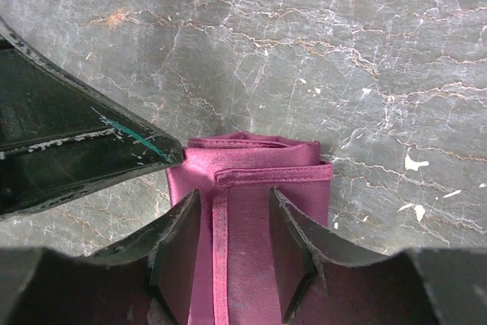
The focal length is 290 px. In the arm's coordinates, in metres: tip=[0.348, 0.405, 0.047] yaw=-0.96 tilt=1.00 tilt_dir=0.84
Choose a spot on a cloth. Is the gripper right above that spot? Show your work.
Cloth: pixel (239, 162)
Spot straight below the gripper: (234, 196)
Gap right in the image ≈ 0.003 m
Gap up in the image ≈ 0.017 m
Image right, in the arm's axes = (cos(yaw), sin(yaw)) = (cos(-0.96), sin(-0.96)) = (0.574, -0.819)
Image up, in the arm's axes = (-sin(yaw), cos(yaw)) = (0.819, 0.574)
Move = gap right * image right + gap up * image up = 0.003 * (0.574, -0.819) + 0.017 * (0.819, 0.574) = (0.016, 0.007) m
Target = tip + move = (0.348, 0.405) + (0.016, 0.007) = (0.364, 0.412) m
Distance to move = sqrt(0.016^2 + 0.007^2) = 0.017 m
Lined up (within 0.02 m)? 0.017 < 0.02, so yes
